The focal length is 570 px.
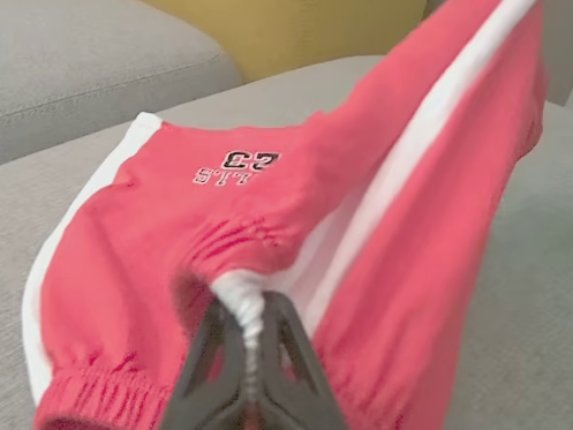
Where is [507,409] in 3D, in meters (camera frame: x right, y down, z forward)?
(0.092, 0.081, 0.233)

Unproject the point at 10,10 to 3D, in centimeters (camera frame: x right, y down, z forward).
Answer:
(-30.6, -22.7, 62.2)

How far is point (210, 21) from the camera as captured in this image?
76.9cm

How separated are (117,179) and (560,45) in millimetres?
802

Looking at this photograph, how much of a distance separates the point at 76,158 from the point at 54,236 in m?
0.119

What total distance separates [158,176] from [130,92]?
0.961 feet

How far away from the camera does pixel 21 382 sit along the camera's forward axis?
206mm

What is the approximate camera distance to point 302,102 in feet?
1.636

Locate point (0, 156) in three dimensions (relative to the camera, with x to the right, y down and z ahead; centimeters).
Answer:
(-25.5, -5.3, 49.2)

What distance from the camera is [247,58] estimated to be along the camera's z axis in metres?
0.757

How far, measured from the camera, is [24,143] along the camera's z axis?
507 millimetres

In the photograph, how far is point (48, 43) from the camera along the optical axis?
1.905 ft

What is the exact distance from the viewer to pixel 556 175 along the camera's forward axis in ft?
1.379

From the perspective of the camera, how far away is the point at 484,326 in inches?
10.67

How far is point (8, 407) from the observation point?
0.196 m

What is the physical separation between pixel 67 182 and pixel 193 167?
7.8 cm
